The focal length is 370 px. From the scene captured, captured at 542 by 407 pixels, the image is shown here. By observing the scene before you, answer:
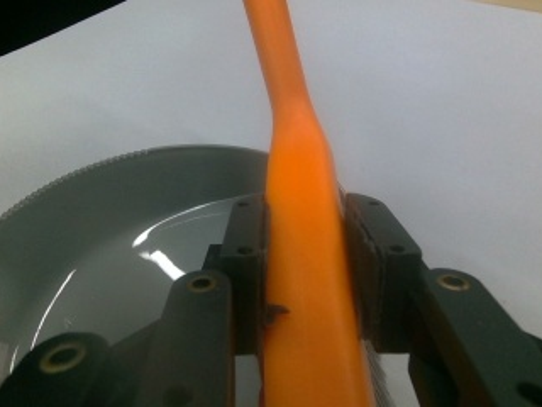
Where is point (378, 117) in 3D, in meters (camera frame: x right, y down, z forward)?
(0.068, -0.054, 0.231)

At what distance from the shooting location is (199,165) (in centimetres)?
19.6

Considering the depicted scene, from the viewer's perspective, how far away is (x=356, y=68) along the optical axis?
0.891 ft

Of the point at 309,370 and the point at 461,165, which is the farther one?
the point at 461,165

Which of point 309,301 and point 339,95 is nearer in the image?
point 309,301

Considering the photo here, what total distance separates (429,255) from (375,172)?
56mm

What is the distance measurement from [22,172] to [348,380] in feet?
0.819

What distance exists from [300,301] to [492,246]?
0.400 ft

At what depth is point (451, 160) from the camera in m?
0.201

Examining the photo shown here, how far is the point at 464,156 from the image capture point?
0.658ft

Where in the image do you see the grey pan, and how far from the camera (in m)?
[126, 246], 0.187 m

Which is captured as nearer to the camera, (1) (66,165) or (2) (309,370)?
(2) (309,370)

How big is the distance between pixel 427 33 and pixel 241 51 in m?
0.152

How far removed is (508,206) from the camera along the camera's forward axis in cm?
17.7

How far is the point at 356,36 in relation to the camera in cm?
30.3

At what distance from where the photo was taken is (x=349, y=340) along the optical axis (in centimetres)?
7.9

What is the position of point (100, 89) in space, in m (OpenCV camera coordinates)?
(-0.138, -0.093, 0.299)

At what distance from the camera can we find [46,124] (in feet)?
0.897
